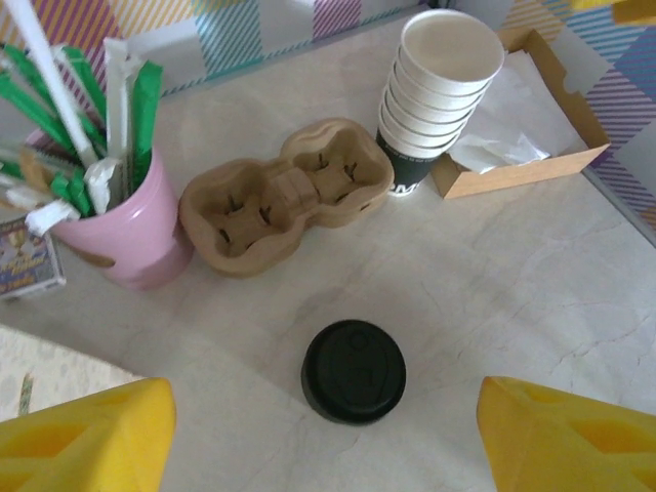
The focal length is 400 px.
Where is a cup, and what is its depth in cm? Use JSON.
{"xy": [452, 53], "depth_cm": 35.5}
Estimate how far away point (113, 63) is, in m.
0.279
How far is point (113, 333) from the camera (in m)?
0.403
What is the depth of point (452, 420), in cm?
39.8
